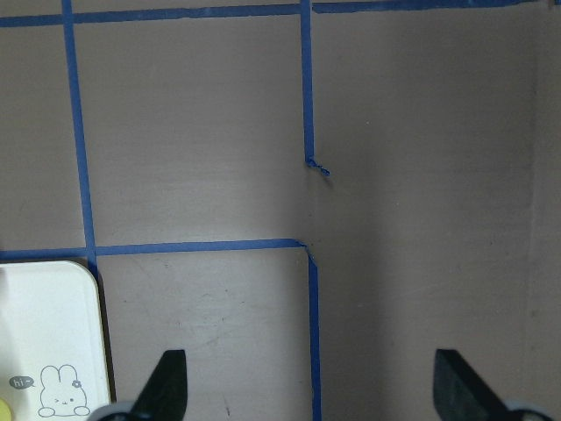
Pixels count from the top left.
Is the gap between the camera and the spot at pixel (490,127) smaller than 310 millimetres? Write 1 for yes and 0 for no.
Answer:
0
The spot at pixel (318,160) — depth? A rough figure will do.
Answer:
426 millimetres.
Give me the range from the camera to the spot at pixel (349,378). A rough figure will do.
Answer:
459 millimetres.
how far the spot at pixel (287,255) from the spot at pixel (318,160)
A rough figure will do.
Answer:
108 millimetres.
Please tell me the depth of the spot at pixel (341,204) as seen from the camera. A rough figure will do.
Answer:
432 millimetres.
